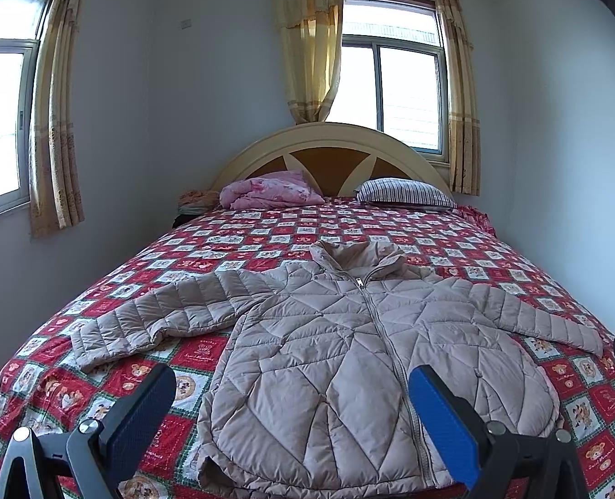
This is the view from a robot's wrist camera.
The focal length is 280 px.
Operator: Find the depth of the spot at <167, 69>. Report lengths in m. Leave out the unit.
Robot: 1.83
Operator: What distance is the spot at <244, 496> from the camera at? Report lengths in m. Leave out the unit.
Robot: 0.20
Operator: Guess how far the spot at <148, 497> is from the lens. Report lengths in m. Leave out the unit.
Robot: 0.18
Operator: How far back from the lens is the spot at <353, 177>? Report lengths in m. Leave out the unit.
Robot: 2.00
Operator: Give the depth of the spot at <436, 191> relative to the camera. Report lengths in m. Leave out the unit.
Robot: 1.63
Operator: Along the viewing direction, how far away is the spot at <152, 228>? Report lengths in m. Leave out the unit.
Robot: 2.10
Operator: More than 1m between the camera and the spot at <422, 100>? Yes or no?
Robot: yes
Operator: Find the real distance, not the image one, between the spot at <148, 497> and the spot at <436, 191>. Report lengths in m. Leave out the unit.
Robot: 1.87
